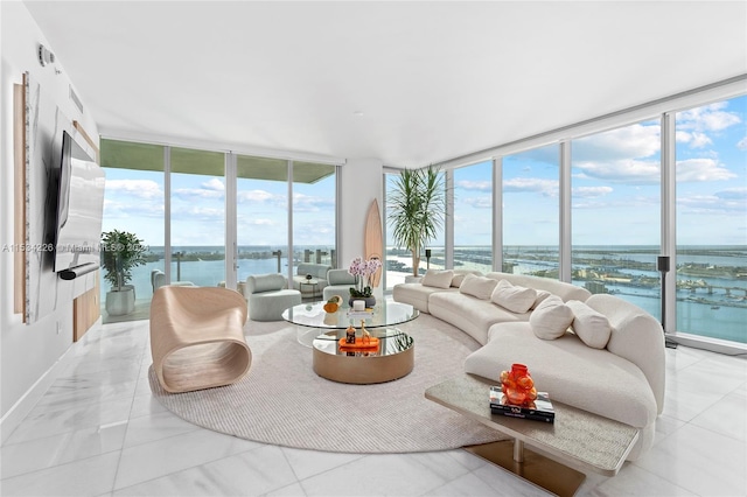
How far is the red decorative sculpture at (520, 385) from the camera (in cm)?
197.8
